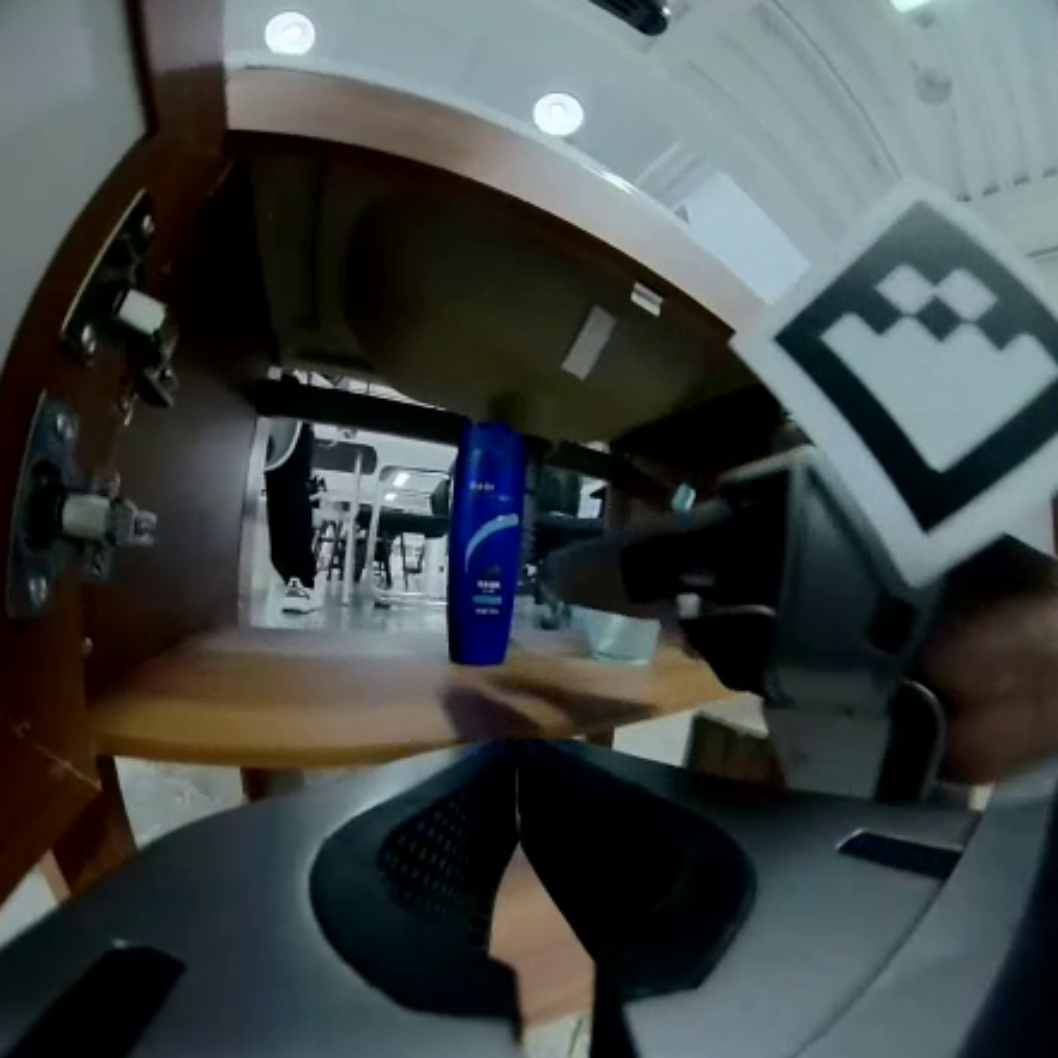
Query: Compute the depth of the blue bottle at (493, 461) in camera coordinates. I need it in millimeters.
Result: approx. 265 mm
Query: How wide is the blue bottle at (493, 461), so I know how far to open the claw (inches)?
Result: approx. 2.0 in
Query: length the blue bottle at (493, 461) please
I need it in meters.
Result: approx. 0.185 m
